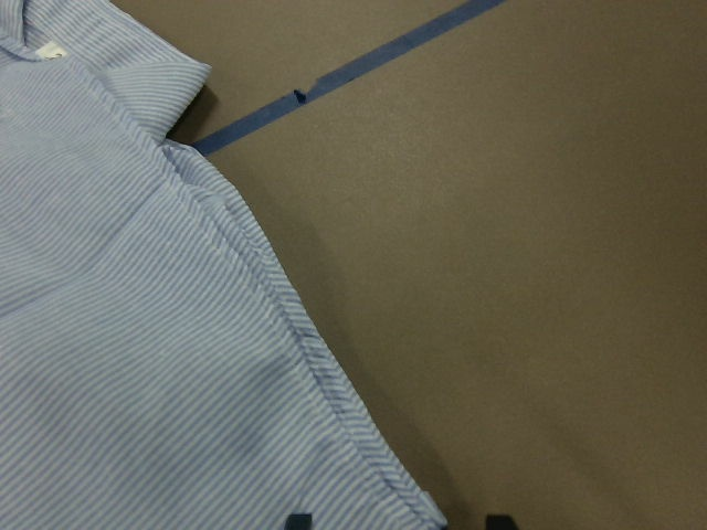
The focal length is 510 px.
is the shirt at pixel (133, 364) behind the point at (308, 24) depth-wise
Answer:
no
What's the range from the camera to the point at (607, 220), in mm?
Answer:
193 millimetres
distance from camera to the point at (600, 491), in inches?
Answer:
6.2 inches
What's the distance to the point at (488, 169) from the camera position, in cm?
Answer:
20.7 centimetres
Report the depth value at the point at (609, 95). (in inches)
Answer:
8.4 inches
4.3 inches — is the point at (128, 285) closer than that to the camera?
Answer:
no
